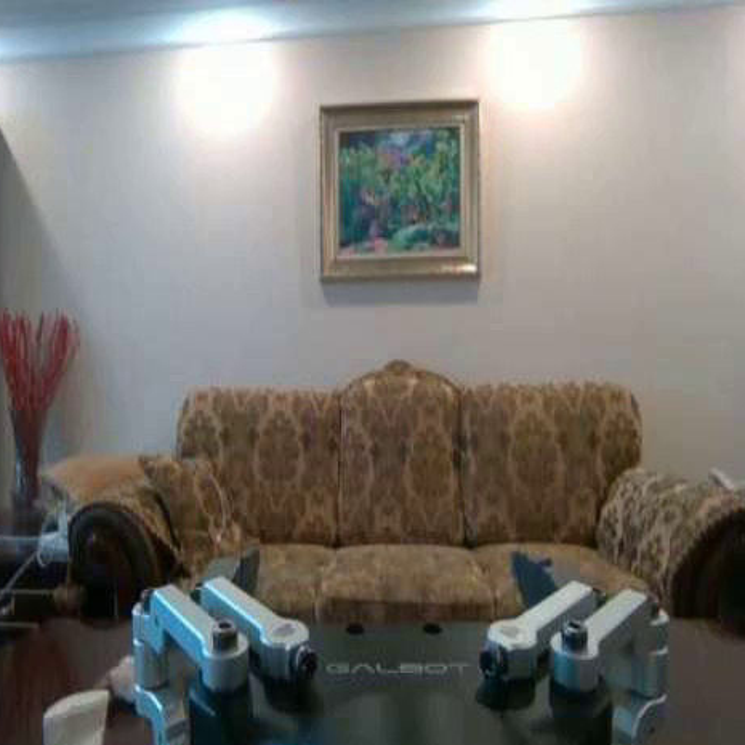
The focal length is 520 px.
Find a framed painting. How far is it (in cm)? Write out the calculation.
Location: (401, 189)
Edges: (319, 192), (479, 188)
Span in pixels = √((479 − 319)² + (192 − 188)²) = 160 px
Real span ≈ 78.7 cm
Depth = focal length × real span / span in pixels = 520 × 78.7 / 160 = 255.8 cm
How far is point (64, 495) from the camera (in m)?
2.10
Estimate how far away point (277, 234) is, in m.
2.63
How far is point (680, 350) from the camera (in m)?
2.47
